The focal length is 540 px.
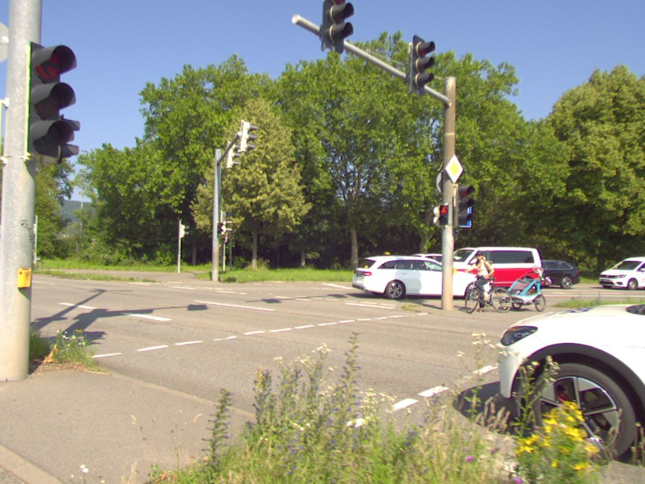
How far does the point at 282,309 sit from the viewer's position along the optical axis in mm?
14850

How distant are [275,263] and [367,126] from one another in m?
21.7

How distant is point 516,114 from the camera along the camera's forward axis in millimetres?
46107

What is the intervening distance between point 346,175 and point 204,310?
126ft

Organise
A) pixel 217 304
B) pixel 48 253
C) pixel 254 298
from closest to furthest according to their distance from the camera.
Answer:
pixel 217 304 → pixel 254 298 → pixel 48 253

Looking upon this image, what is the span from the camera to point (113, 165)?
1650 inches

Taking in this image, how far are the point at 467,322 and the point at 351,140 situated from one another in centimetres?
3056

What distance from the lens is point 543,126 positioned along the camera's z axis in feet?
127

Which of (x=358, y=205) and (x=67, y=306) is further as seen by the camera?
(x=358, y=205)

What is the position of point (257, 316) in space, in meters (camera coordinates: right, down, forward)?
(-1.54, 1.70, 12.59)

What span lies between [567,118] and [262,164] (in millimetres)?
24671

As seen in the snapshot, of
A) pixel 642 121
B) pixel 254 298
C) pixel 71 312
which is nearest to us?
pixel 71 312

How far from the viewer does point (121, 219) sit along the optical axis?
45531 millimetres

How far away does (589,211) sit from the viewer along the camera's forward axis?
4174cm

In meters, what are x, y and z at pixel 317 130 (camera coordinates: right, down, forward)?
(-0.45, -8.09, 39.89)

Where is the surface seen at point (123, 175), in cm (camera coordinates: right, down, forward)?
(-1631, -526, 4293)

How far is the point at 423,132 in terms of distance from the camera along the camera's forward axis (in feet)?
126

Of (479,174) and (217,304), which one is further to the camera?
(479,174)

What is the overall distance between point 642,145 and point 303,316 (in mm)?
33852

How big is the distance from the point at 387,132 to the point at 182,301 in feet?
79.8

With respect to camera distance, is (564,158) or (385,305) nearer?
(385,305)

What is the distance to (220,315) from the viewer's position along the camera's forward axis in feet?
40.6

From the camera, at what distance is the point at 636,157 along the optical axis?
3726 cm
